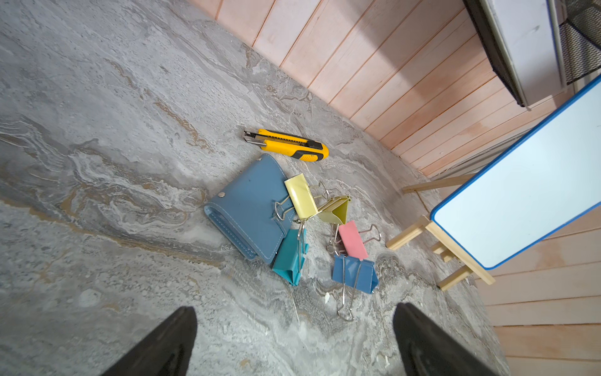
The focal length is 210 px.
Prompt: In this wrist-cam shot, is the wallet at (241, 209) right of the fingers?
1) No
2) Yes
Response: 1

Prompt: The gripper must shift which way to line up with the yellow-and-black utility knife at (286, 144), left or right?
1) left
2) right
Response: 1

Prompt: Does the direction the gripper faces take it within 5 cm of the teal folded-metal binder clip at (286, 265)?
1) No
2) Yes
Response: 1

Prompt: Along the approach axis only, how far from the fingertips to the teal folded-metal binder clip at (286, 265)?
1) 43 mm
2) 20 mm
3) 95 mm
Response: 3

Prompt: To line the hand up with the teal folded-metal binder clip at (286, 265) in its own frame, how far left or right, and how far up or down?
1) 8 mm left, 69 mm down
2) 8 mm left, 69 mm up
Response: 1

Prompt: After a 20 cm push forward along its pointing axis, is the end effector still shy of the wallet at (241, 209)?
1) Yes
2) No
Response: 2

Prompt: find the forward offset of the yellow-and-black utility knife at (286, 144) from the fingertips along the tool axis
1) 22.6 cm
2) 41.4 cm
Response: 1

